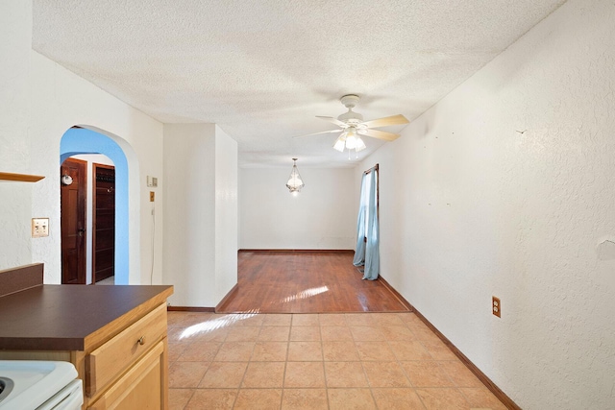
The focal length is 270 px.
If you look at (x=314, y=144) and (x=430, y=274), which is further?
(x=314, y=144)

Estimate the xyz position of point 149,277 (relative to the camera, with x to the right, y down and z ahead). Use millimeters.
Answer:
(-1786, 825, 3094)

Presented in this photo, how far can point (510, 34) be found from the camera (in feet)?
5.22

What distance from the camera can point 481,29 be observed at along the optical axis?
1547 millimetres

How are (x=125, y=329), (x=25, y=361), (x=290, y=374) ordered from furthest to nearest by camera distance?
(x=290, y=374) → (x=125, y=329) → (x=25, y=361)

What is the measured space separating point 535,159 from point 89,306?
2309mm

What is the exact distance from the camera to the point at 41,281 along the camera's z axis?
1.42m

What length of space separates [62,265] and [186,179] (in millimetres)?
2426

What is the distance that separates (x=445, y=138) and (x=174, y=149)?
302 cm

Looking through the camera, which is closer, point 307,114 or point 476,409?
point 476,409

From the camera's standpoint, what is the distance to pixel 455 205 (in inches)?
93.4

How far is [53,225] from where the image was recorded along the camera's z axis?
187 centimetres

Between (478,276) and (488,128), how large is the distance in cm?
108

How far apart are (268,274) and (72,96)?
3.95m

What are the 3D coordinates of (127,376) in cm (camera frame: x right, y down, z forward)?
(-68, 65, 104)

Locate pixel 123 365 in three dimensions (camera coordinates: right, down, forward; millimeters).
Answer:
(-686, 598, 1021)

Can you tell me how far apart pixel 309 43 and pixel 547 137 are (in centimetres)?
144

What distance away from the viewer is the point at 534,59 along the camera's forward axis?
1.54 metres

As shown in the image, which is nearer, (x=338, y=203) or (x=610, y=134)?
(x=610, y=134)

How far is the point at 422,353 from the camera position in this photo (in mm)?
2391

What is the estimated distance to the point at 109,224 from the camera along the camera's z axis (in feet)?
16.1

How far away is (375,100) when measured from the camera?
8.46ft

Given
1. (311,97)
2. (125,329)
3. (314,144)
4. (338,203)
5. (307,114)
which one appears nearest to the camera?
(125,329)
